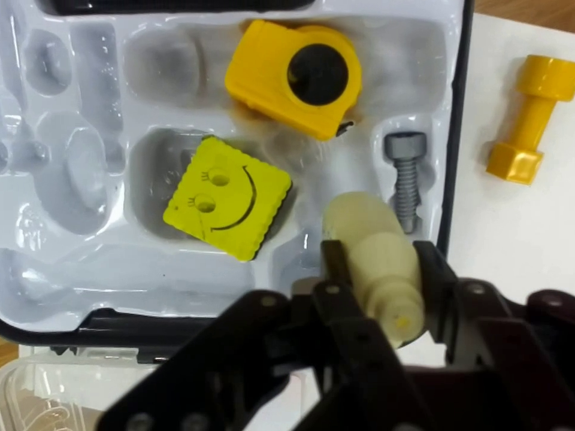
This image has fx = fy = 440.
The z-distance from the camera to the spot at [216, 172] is 222 mm.
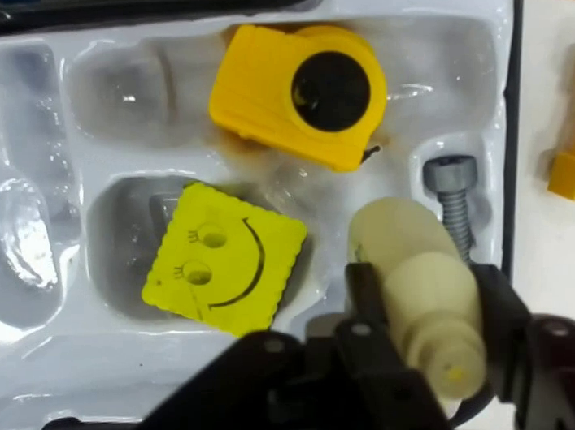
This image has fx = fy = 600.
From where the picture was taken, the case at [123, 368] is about 267 mm away.
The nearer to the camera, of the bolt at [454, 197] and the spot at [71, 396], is the bolt at [454, 197].
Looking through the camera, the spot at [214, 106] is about 221 mm away.
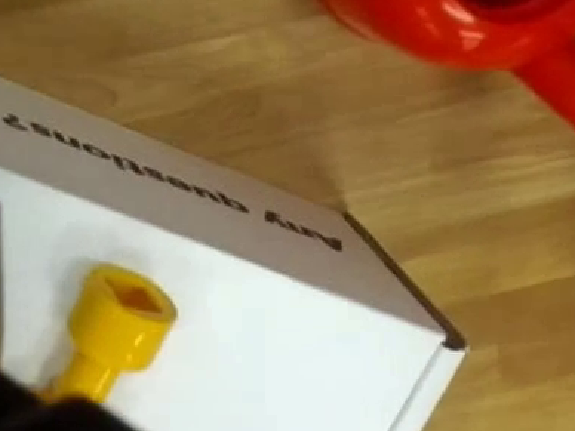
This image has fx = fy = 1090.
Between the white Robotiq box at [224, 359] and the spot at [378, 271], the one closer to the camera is the white Robotiq box at [224, 359].
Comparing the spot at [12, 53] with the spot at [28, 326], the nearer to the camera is the spot at [28, 326].
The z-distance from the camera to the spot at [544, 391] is 552 mm.
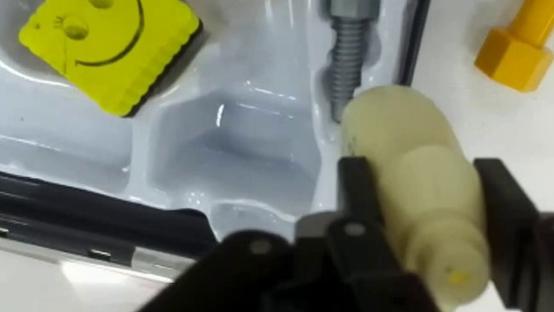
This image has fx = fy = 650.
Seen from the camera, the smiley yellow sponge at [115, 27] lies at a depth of 243 mm.
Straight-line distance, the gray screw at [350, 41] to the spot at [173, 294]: 153 mm.
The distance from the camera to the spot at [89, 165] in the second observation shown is 224 mm.
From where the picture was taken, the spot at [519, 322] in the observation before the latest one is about 531 mm away.
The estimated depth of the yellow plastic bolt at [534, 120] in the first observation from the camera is 238 mm.
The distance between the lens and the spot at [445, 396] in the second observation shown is 137 mm.
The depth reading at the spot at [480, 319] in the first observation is 105 mm.
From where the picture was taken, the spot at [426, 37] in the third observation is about 382 mm away.
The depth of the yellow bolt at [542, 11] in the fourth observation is 253 mm.
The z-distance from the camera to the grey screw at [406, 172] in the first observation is 219 mm.
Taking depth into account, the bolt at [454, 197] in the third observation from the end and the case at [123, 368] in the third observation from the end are 161 mm apart.
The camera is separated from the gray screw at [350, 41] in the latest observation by 239 mm.
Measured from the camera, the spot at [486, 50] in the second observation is 216 mm away.
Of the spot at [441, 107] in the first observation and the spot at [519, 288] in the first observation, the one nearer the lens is the spot at [441, 107] in the first observation.
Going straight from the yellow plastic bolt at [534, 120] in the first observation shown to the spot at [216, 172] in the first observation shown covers 175 mm.
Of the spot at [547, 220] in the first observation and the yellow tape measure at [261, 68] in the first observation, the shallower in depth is the yellow tape measure at [261, 68] in the first observation.
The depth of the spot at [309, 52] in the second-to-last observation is 449 mm.
